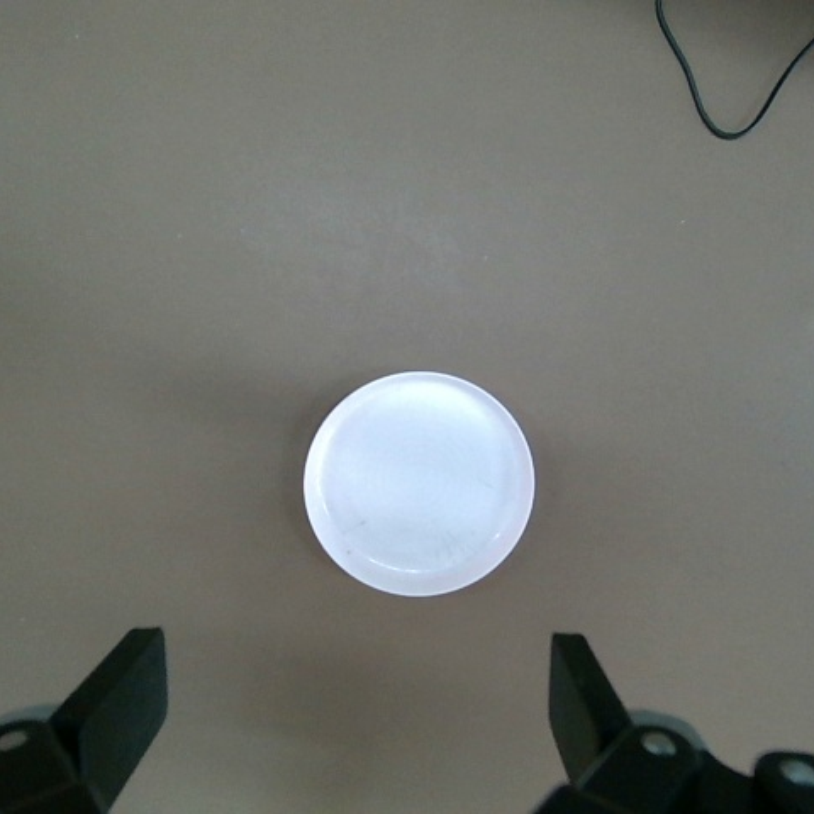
- For the next grasp on the white plate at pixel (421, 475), shift left or shift right? Tell me briefly.
- Right, as far as I can tell.
- Determine if the end effector, advanced 700 mm along its pointing direction, would still be short of the white plate. Yes or no?
- No.
